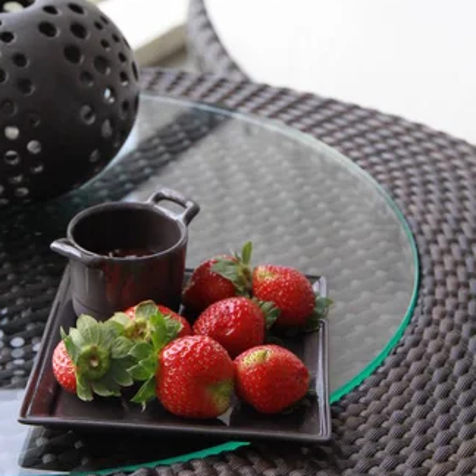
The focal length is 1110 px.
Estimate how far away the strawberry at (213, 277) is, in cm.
79.2
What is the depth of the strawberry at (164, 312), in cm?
70.0
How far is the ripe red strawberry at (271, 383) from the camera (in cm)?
69.8
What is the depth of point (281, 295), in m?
0.78
